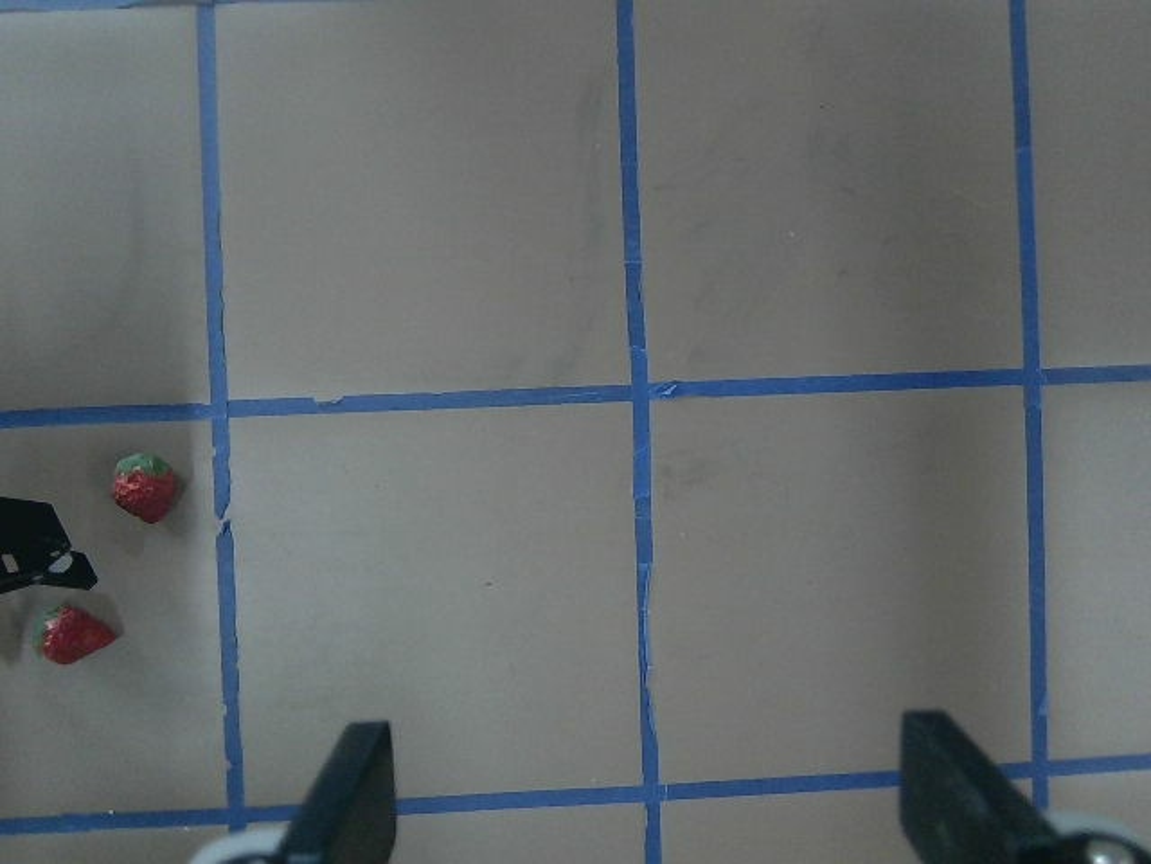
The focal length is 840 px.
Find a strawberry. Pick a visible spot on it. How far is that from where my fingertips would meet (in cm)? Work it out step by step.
Where the fingertips would meet: at (641, 735), depth ≈ 16.0 cm
Strawberry: at (146, 477), depth ≈ 45.5 cm
Ahead = object depth − fingertip depth = 45.5 − 16.0 = 29.5 cm
Right of the fingertips ≈ -24.7 cm
Down from the fingertips ≈ -3.4 cm
Total distance = √(ahead² + right² + down²) = √(29.5² + (-24.7)² + (-3.4)²) = 38.6 cm
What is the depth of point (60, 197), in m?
0.47
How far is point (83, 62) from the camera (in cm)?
47.0
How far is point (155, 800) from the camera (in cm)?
48.5
